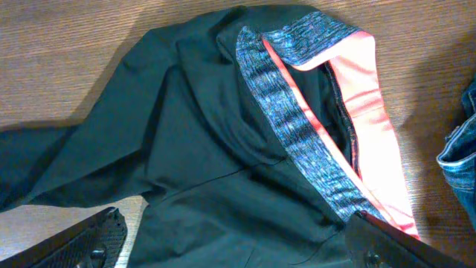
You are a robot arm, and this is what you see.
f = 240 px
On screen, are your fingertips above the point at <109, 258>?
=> Yes.
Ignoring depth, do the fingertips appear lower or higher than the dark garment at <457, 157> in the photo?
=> Lower.
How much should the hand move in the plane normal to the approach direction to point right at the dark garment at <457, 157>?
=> Right by 212 mm / down by 46 mm.
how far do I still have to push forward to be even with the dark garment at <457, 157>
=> Around 130 mm.
